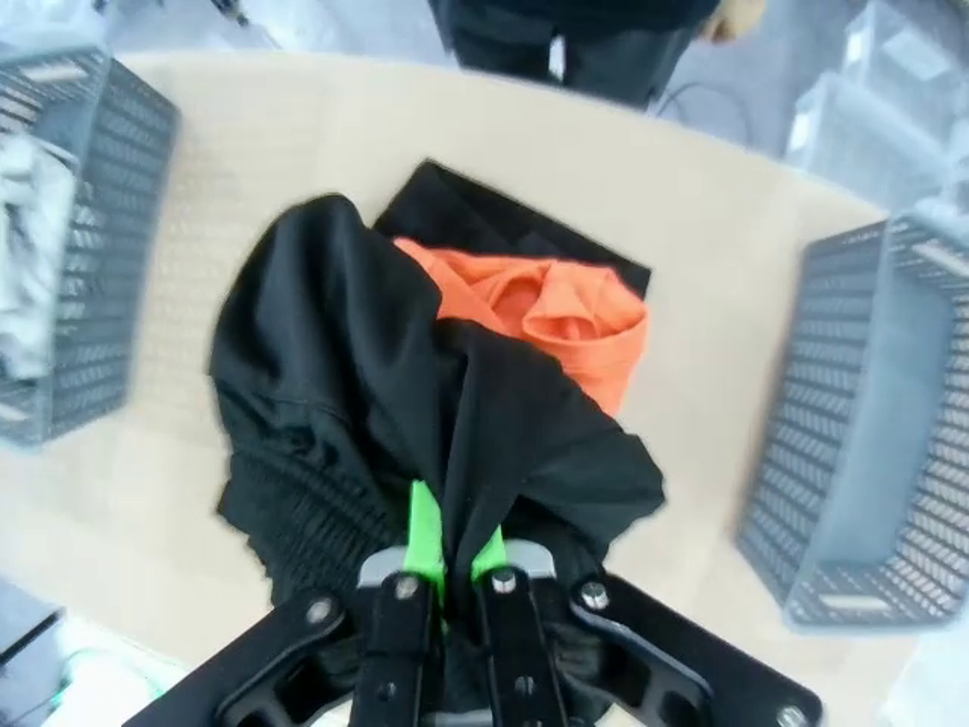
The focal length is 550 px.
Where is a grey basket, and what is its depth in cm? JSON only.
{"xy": [76, 97], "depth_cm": 36.9}
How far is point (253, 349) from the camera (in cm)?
18.3
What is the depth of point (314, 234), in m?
0.192
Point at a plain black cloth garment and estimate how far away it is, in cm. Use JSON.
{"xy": [442, 211], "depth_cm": 36.7}
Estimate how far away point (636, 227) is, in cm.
40.3
